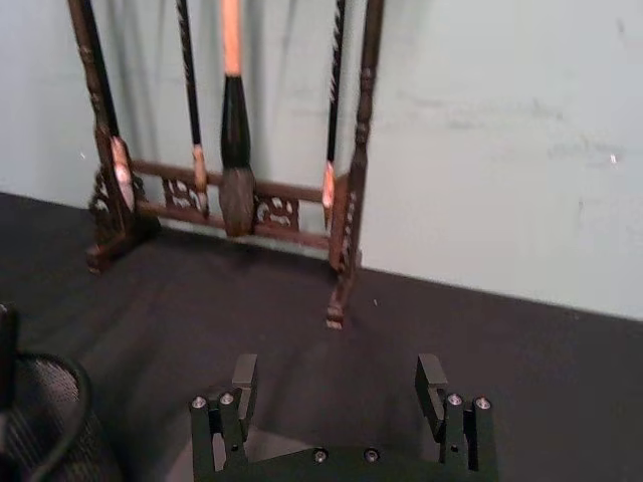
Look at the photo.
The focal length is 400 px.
From the viewpoint of this photo, the spot at pixel (173, 281) is 40.0 cm away.
From the viewpoint of this photo, the spot at pixel (157, 235) is 47.2 cm away.
From the viewpoint of this photo, the spot at pixel (162, 368) is 30.5 cm away.
From the viewpoint of this photo, the spot at pixel (208, 353) is 31.8 cm away.
From the viewpoint of this photo, the spot at pixel (99, 412) is 27.0 cm away.
From the viewpoint of this photo, the spot at pixel (326, 312) is 36.6 cm away.
